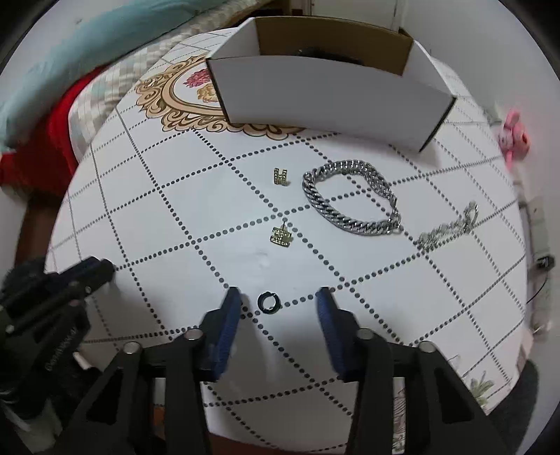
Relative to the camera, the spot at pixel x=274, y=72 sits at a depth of 0.116 metres.
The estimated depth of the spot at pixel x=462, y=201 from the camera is 0.140 metres.
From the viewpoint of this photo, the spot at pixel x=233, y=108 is 0.156 metres away.
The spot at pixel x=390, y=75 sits 0.095 metres from the camera.
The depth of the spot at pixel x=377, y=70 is 0.095 metres.
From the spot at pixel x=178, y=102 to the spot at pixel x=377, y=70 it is 0.213 metres.
